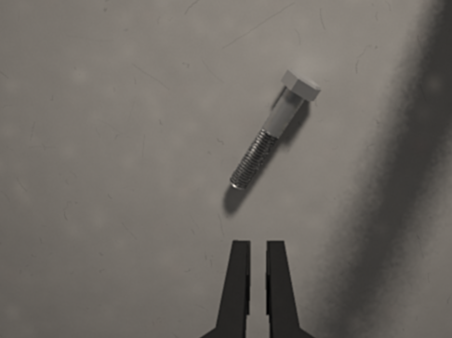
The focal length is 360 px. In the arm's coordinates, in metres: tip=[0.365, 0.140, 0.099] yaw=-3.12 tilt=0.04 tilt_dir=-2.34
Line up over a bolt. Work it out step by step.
Bolt: pixel (274, 125)
Where the gripper would land: (253, 106)
Offset right in the picture ≈ 0.015 m
Offset up in the picture ≈ -0.008 m
Picture right, in the arm's axes = (cos(yaw), sin(yaw)) = (cos(-3.12), sin(-3.12)) = (-1.000, -0.022)
Picture up, in the arm's axes = (-sin(yaw), cos(yaw)) = (0.022, -1.000)
Move = offset right · picture right + offset up · picture up = 0.015 · (-1.000, -0.022) + (-0.008) · (0.022, -1.000) = (-0.015, 0.008) m
Target = tip + move = (0.365, 0.140) + (-0.015, 0.008) = (0.350, 0.148) m
Distance to move = √((-0.015)² + 0.008²) = 0.017 m
Lined up to begin with (within 0.02 m)? 0.017 < 0.02, so yes
